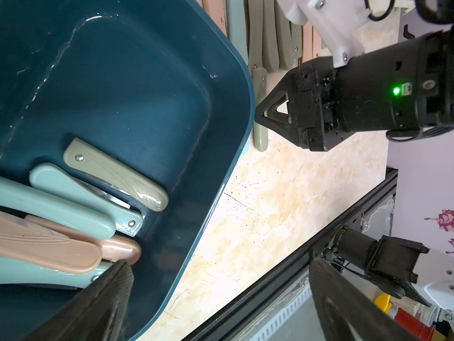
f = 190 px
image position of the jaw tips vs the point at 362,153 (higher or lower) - Lower
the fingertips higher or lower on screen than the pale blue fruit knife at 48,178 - Lower
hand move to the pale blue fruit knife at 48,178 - Left: 129 millimeters; up: 15 millimeters; forward: 63 millimeters
